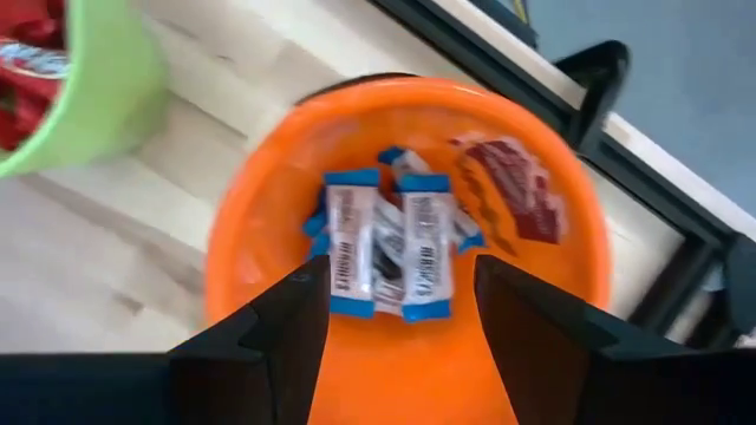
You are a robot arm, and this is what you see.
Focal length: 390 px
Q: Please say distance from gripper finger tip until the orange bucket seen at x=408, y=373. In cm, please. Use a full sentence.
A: The distance separating the orange bucket seen at x=408, y=373 from the fingertips is 15.5 cm.
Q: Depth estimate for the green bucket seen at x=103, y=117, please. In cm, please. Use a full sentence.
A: The green bucket seen at x=103, y=117 lies at roughly 19.1 cm from the camera.
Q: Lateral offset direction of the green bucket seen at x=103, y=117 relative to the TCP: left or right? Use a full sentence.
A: Relative to my fingers, the green bucket seen at x=103, y=117 is on my left.
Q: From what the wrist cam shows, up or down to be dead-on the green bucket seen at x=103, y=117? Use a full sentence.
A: In my own camera frame, to point at the green bucket seen at x=103, y=117 I have to go up.
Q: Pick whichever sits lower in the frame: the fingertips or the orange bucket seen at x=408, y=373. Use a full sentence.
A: The orange bucket seen at x=408, y=373 is lower in the frame.
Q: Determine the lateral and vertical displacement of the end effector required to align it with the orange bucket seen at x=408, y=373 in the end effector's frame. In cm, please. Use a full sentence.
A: Move the gripper 0.9 cm to the right and 12.4 cm down.
